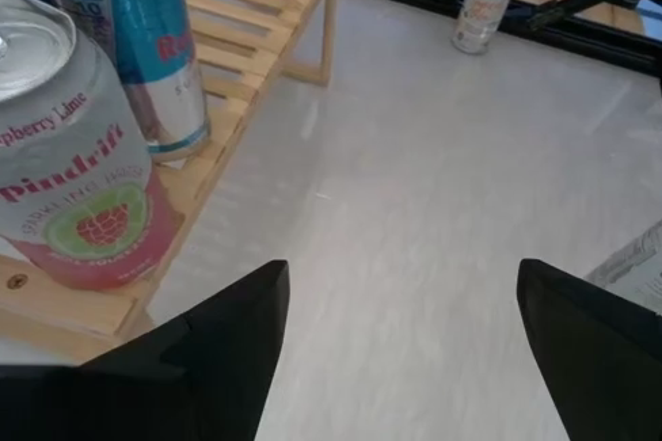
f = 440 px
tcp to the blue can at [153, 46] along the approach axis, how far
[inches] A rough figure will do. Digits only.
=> 4
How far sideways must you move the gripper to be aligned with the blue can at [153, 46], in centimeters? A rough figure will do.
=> 10 to the left
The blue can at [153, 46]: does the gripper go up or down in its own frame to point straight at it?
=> up
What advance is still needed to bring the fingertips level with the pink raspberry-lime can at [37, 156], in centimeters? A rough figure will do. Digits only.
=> 3
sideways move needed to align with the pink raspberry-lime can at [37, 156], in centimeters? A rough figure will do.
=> 11 to the left
